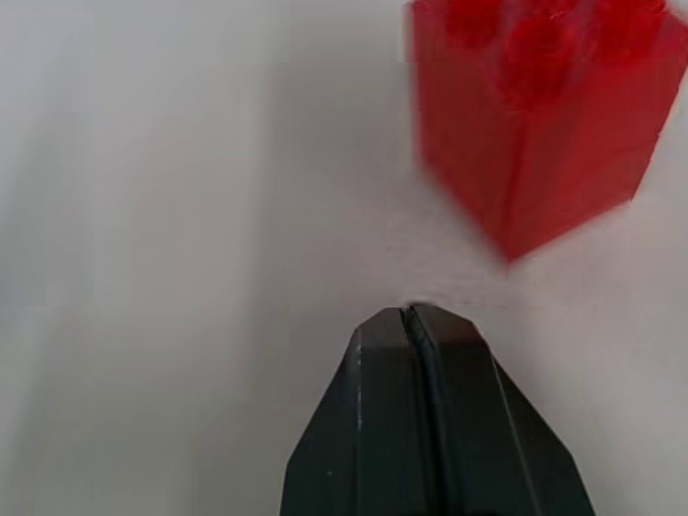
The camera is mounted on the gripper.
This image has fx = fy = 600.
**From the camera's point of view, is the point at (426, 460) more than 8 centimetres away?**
No.

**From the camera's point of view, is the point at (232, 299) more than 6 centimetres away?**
Yes.

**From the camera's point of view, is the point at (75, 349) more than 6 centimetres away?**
Yes.

